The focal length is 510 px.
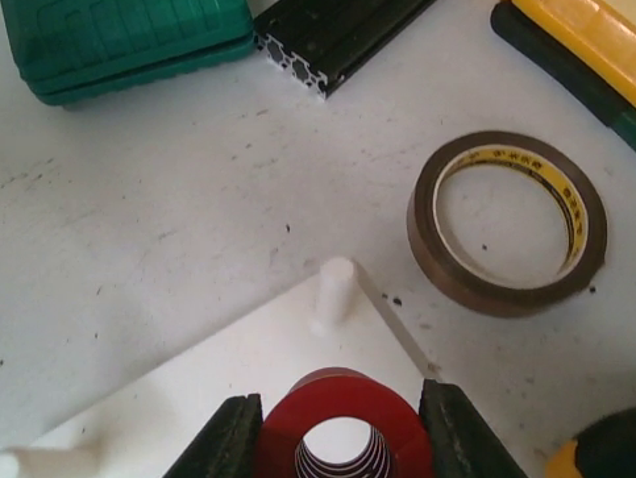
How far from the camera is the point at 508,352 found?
0.801 ft

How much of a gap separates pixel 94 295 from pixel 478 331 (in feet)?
0.606

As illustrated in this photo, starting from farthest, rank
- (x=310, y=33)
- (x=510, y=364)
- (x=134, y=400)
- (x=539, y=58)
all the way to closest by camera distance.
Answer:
(x=539, y=58)
(x=310, y=33)
(x=510, y=364)
(x=134, y=400)

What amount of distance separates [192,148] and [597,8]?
9.33 inches

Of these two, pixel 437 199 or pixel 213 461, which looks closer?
pixel 213 461

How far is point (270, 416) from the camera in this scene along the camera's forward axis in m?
0.086

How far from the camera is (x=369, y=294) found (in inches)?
9.90

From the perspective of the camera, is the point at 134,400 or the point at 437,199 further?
the point at 437,199

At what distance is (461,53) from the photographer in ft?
1.037

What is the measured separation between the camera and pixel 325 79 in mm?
281

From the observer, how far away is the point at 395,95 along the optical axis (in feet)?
0.984

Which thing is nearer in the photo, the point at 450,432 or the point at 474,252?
the point at 450,432

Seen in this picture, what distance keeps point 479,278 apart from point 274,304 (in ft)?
0.321

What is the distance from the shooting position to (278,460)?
84 mm

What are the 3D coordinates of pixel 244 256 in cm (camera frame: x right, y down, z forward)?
(-3.6, 0.8, 25.5)

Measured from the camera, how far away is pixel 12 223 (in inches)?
10.01

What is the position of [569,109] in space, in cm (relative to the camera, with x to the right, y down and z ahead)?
(15.2, -7.8, 30.4)

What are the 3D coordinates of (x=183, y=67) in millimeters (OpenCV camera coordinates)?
(-75, -96, 287)

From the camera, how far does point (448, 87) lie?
30.5 centimetres

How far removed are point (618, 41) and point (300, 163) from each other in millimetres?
188

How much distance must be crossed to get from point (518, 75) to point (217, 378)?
0.249 metres

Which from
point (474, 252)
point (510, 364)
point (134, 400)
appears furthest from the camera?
point (474, 252)

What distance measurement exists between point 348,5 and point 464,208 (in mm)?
138
